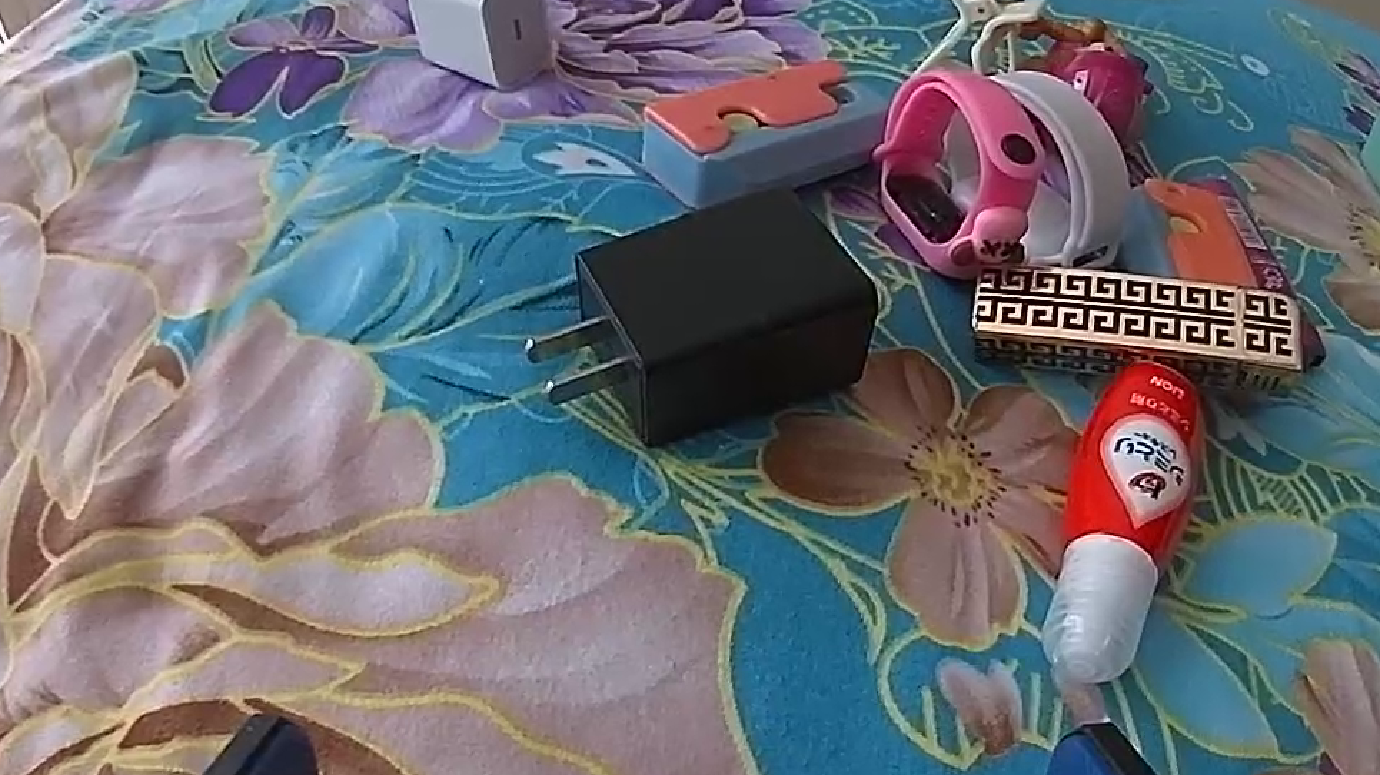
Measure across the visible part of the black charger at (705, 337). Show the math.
Physical size ≈ 4.4 cm
Opposite edges: (669, 222), (732, 420)
Apparent size = sqrt((732 - 669)^2 + (420 - 222)^2) = 208 px
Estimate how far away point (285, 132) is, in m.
0.260
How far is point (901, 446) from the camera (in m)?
0.182
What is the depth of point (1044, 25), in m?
0.262
